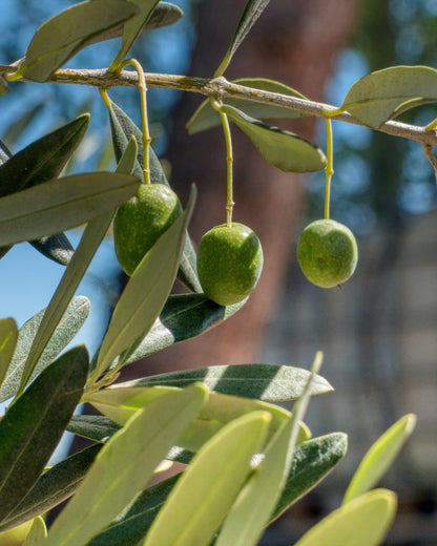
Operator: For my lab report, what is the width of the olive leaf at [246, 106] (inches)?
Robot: 0.4 in
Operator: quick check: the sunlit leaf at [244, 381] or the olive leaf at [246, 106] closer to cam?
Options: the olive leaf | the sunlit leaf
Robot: the sunlit leaf
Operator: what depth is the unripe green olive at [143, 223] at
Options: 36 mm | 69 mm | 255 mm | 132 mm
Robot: 255 mm
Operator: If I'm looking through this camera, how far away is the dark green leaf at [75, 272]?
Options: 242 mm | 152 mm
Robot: 242 mm
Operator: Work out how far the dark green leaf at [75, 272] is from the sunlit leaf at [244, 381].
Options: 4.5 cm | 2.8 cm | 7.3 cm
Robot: 4.5 cm
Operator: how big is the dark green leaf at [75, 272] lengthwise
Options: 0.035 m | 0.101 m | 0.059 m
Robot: 0.059 m
